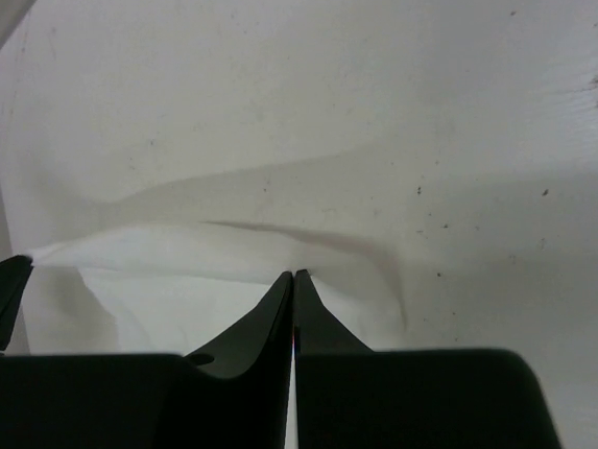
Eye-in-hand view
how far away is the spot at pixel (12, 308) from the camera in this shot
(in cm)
35.3 centimeters

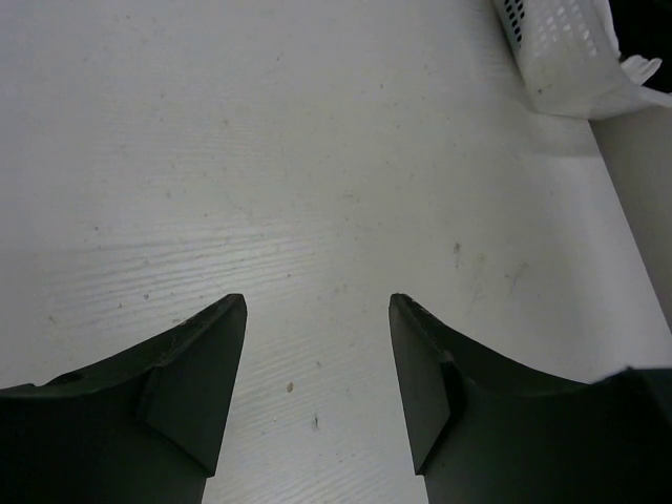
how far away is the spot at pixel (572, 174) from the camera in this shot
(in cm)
52.4 centimeters

